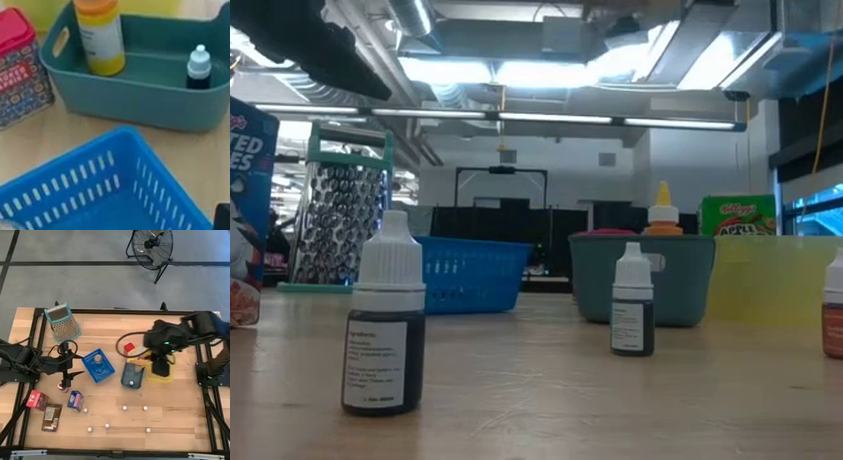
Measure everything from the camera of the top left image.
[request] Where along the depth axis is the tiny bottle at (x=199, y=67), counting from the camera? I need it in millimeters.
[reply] 353 millimeters.
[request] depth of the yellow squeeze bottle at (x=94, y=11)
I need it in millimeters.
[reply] 354 millimeters.
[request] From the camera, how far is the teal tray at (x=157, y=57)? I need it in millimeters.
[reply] 413 millimeters.
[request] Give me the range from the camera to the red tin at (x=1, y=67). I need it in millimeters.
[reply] 340 millimeters.
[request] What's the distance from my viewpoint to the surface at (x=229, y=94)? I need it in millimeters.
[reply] 322 millimeters.
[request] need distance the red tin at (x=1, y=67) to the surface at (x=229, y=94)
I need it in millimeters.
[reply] 170 millimeters.
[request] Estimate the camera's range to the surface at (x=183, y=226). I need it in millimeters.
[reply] 266 millimeters.
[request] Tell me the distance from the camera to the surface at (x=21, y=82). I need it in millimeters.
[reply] 359 millimeters.
